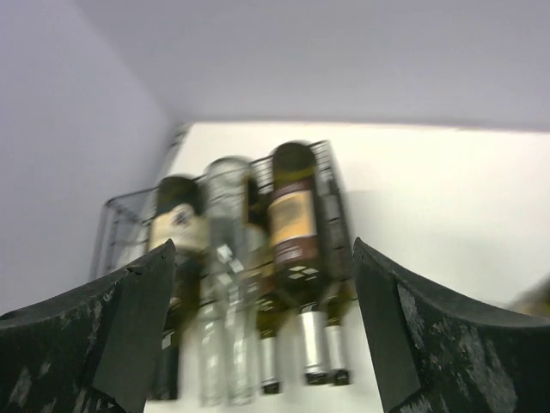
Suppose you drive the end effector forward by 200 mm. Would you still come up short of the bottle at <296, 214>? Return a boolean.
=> False
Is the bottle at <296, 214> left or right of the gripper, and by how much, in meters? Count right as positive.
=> 0.030
